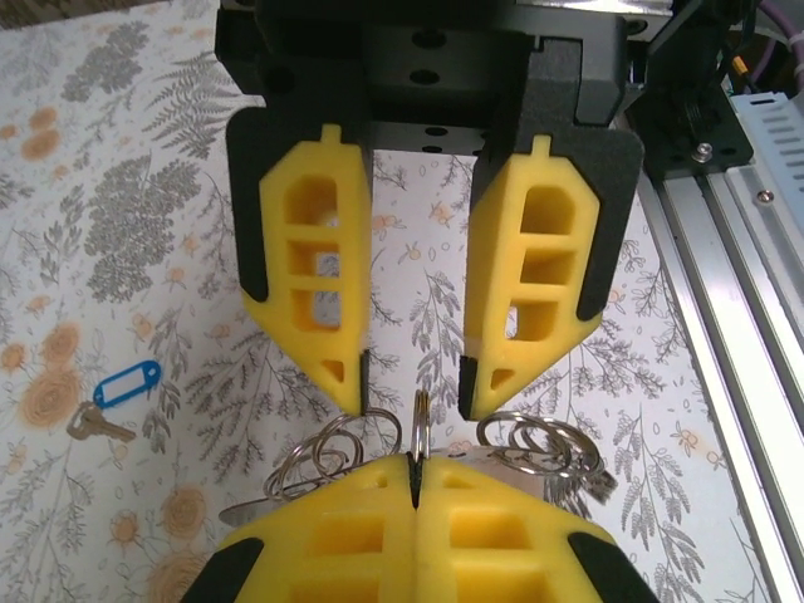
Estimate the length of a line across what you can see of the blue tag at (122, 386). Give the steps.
True size ~ 5.2 cm
Endpoints: (93, 401), (161, 368)
Apparent size = sqrt((161 - 93)**2 + (401 - 368)**2) = 76 px
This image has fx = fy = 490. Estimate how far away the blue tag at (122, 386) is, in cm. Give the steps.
Distance = focal length * true size / apparent size = 490 * 5.2 / 76 = 33.5 cm
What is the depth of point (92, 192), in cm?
43.8
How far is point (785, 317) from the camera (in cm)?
29.4
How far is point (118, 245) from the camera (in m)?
0.403
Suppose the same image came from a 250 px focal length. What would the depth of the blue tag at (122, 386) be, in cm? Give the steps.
Distance = focal length * true size / apparent size = 250 * 5.2 / 76 = 17.1 cm
